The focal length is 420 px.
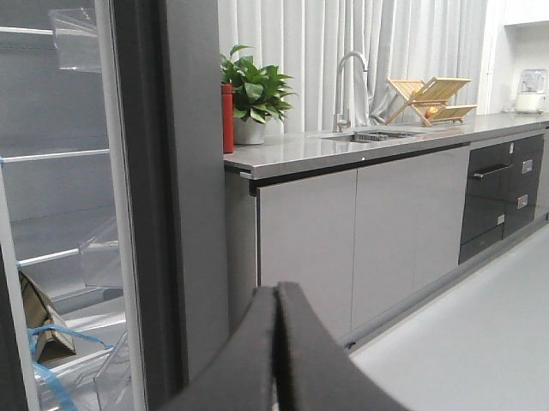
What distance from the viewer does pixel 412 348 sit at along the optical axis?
175.0 cm

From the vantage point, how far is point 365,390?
6.7cm

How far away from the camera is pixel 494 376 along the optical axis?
178.8 centimetres

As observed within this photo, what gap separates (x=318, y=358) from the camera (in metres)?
0.077

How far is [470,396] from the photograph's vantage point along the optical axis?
5.568ft

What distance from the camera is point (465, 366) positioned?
1.811 meters

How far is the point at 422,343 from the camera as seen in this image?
1.794 meters

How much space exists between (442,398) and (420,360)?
15.7cm

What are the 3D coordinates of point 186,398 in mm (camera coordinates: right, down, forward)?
(-14, 31, 65)

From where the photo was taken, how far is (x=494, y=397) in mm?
1686

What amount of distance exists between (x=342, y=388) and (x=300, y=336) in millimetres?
18

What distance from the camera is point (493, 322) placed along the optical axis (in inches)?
81.04

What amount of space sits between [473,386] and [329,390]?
200.2 cm

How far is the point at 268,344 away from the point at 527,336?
2.359 metres

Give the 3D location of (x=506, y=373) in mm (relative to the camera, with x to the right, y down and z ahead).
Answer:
(971, 754, 1799)

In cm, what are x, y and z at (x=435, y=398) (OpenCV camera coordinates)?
(62.6, 80.4, 168.4)
